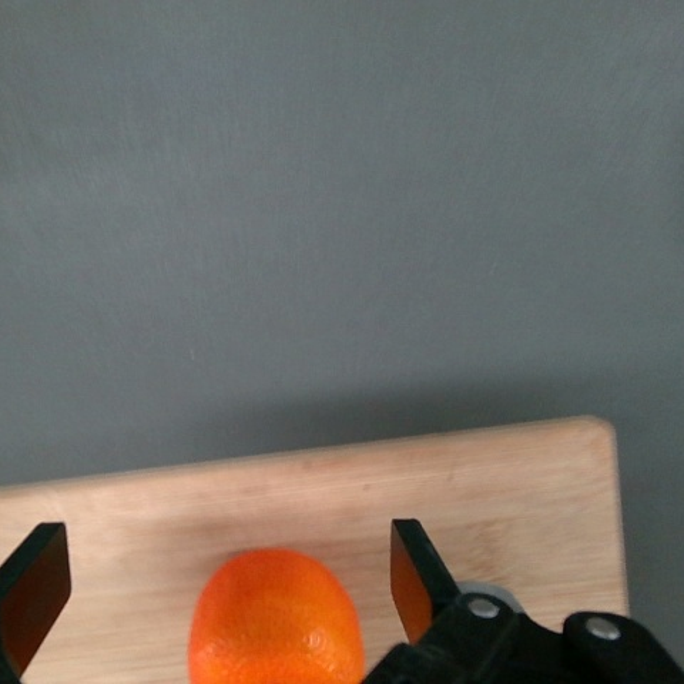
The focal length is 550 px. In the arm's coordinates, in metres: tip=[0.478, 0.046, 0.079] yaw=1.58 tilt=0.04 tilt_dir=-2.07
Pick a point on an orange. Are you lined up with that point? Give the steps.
Orange: pixel (272, 619)
Going straight down, the gripper lands at: (248, 481)
Offset right in the picture ≈ 0.012 m
Offset up in the picture ≈ -0.035 m
Picture right, in the arm's axes = (cos(yaw), sin(yaw)) = (cos(1.58), sin(1.58)) = (-0.009, 1.000)
Picture up, in the arm's axes = (-sin(yaw), cos(yaw)) = (-1.000, -0.009)
Move = offset right × picture right + offset up × picture up = 0.012 × (-0.009, 1.000) + (-0.035) × (-1.000, -0.009) = (0.035, 0.012) m
New position = tip + move = (0.478, 0.046) + (0.035, 0.012) = (0.513, 0.058) m
Distance to move = √(0.035² + 0.012²) = 0.037 m
Lined up (within 0.02 m)? 0.037 ≥ 0.02, so no
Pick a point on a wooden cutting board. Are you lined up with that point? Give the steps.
Wooden cutting board: pixel (516, 505)
Going straight down, the gripper lands at: (248, 481)
Offset right in the picture ≈ 0.113 m
Offset up in the picture ≈ -0.011 m
Picture right, in the arm's axes = (cos(yaw), sin(yaw)) = (cos(1.58), sin(1.58)) = (-0.009, 1.000)
Picture up, in the arm's axes = (-sin(yaw), cos(yaw)) = (-1.000, -0.009)
Move = offset right × picture right + offset up × picture up = 0.113 × (-0.009, 1.000) + (-0.011) × (-1.000, -0.009) = (0.010, 0.113) m
New position = tip + move = (0.478, 0.046) + (0.010, 0.113) = (0.488, 0.159) m
Distance to move = √(0.010² + 0.113²) = 0.113 m
Lined up (within 0.02 m)? 0.113 ≥ 0.02, so no
